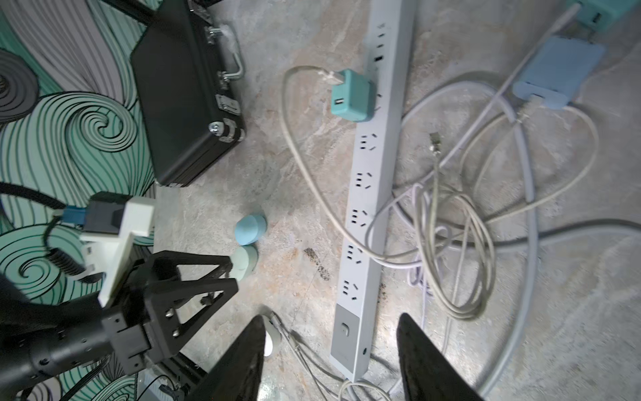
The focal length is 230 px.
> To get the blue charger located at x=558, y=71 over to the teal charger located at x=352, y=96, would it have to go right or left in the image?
Left.
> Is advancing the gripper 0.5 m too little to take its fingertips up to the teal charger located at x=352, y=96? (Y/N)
N.
